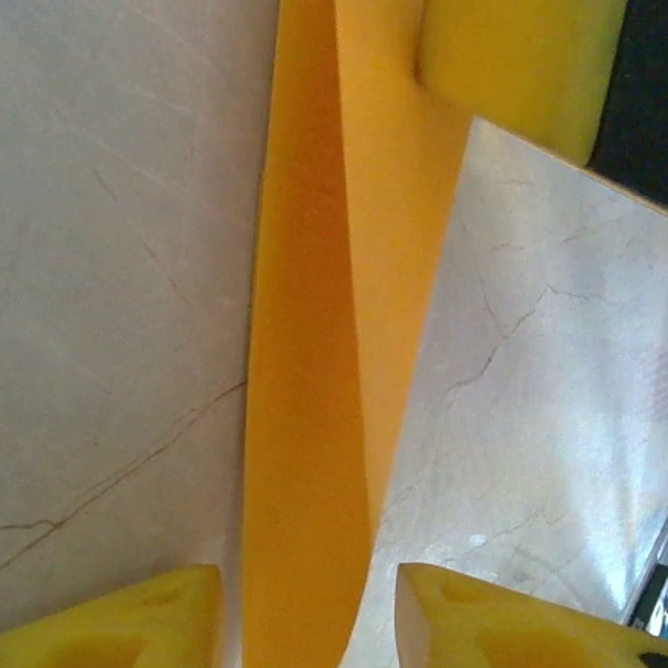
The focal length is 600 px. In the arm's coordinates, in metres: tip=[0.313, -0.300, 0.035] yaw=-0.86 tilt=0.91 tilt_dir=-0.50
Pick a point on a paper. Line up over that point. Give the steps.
Paper: at (312, 460)
Going straight down, the gripper lands at: (258, 574)
Offset right in the picture ≈ 0.009 m
Offset up in the picture ≈ 0.018 m
Picture right, in the arm's axes = (cos(yaw), sin(yaw)) = (cos(-0.86), sin(-0.86)) = (0.652, -0.758)
Picture up, in the arm's axes = (-sin(yaw), cos(yaw)) = (0.758, 0.652)
Move = offset right × picture right + offset up × picture up = 0.009 × (0.652, -0.758) + 0.018 × (0.758, 0.652) = (0.020, 0.005) m
New position = tip + move = (0.313, -0.300) + (0.020, 0.005) = (0.333, -0.295) m
Distance to move = √(0.020² + 0.005²) = 0.021 m
Lined up before the move (within 0.02 m)? 0.021 ≥ 0.02, so no
